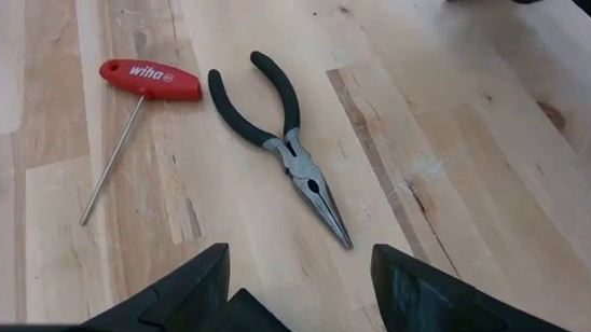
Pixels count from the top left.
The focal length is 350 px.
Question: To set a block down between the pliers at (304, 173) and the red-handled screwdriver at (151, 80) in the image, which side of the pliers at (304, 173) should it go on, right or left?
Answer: left

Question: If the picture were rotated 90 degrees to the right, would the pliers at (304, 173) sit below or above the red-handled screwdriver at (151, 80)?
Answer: below

